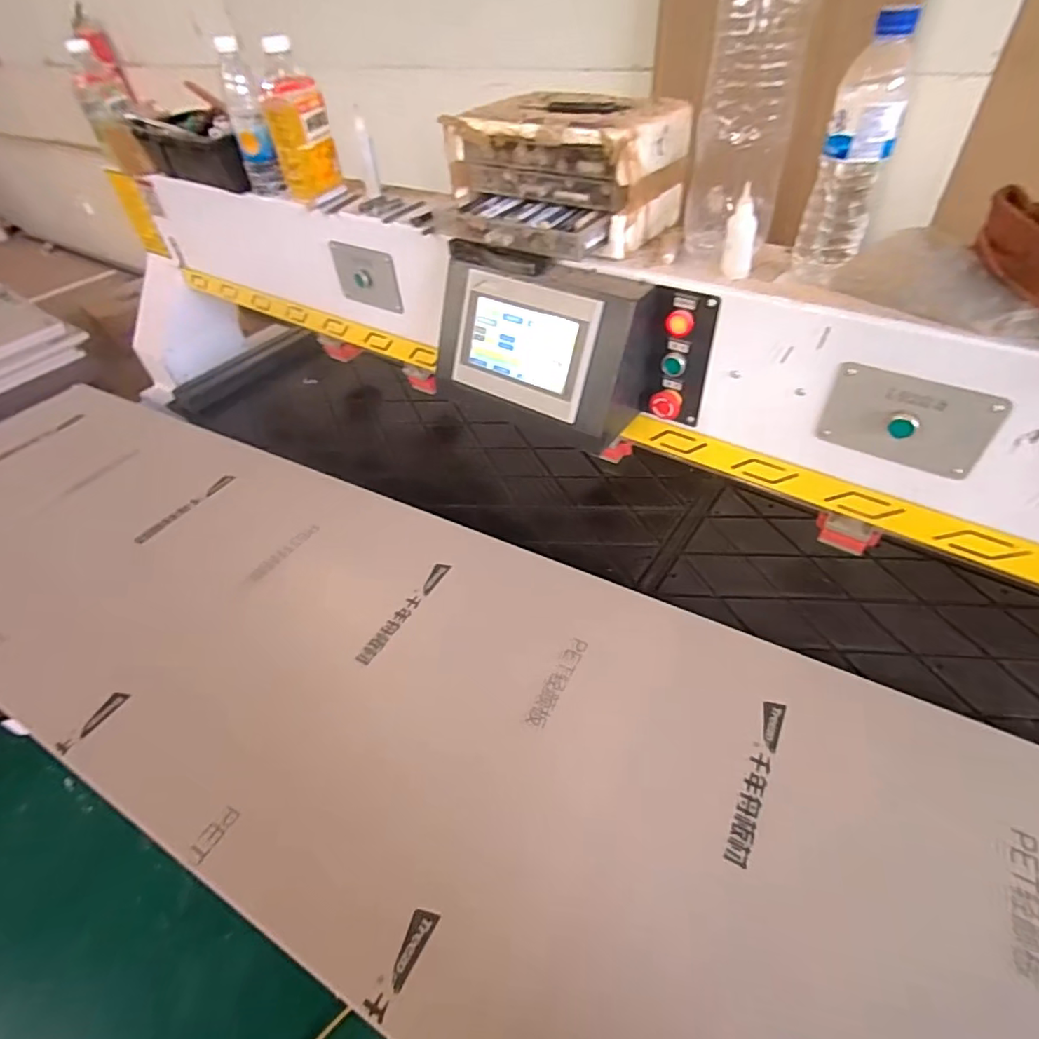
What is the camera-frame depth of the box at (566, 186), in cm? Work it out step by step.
Edges: (448, 171), (686, 171)
True size across the line of sight ≈ 30.2 cm
Size in pixels = 686 − 448 = 238 px
Focal length ≈ 560 px
Distance = focal length × true size / size in pixels = 560 × 30.2 / 238 = 71.1 cm
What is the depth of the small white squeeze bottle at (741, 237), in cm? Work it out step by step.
Edges: (749, 181), (733, 281)
True size across the line of sight ≈ 11.0 cm
Size in pixels = √((749 − 733)² + (281 − 181)²) = 101 px
Distance = focal length × true size / size in pixels = 560 × 11.0 / 101 = 61.0 cm
